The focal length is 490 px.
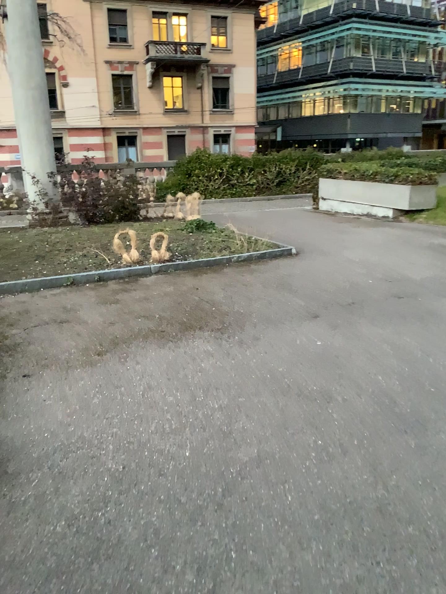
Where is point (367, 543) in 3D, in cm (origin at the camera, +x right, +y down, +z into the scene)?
(52, 91, 177)

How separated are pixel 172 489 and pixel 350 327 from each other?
2043mm

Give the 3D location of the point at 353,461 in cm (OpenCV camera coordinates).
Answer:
(59, 77, 221)

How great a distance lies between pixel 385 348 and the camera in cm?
331

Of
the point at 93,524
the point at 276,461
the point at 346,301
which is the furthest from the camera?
the point at 346,301

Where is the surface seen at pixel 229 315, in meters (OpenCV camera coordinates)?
(0.06, 0.20, 4.00)

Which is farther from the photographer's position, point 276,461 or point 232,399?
point 232,399

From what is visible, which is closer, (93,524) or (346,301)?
(93,524)

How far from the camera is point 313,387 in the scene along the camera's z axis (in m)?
2.85

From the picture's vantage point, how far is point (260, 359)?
3.23m

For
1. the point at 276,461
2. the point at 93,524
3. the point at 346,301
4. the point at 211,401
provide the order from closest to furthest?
1. the point at 93,524
2. the point at 276,461
3. the point at 211,401
4. the point at 346,301

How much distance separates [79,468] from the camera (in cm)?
223

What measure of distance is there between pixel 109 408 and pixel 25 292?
249 cm

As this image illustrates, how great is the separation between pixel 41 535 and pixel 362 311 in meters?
2.86

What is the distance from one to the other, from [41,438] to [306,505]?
1.35 m

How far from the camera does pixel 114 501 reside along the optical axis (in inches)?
79.9

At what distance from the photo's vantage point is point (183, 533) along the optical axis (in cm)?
185

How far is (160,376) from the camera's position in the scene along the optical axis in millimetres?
3072

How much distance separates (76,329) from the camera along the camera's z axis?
383 centimetres

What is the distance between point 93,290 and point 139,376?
192cm

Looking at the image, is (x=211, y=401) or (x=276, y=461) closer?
(x=276, y=461)

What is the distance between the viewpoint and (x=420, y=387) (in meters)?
2.79

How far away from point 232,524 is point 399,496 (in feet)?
2.25
